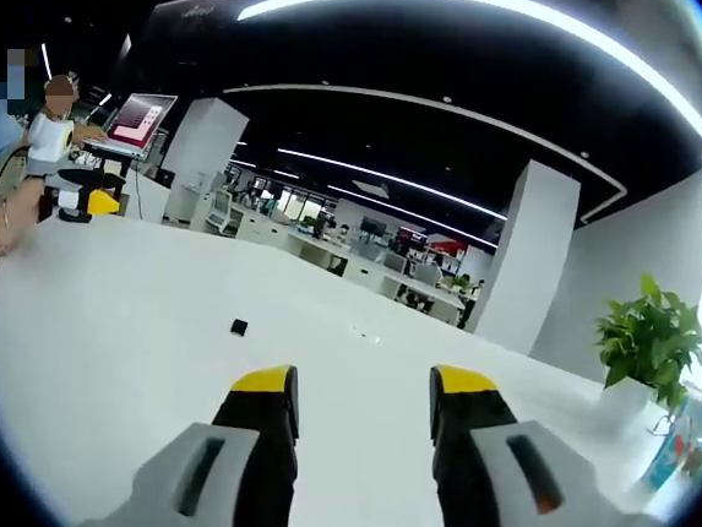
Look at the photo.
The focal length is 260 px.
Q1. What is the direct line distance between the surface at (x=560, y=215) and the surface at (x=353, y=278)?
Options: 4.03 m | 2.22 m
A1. 2.22 m

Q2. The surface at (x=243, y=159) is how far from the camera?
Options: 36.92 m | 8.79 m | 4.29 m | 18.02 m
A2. 4.29 m

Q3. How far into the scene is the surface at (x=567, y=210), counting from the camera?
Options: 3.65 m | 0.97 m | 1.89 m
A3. 1.89 m

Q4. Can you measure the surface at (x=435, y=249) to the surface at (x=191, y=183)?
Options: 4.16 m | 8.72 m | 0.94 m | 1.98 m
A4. 4.16 m

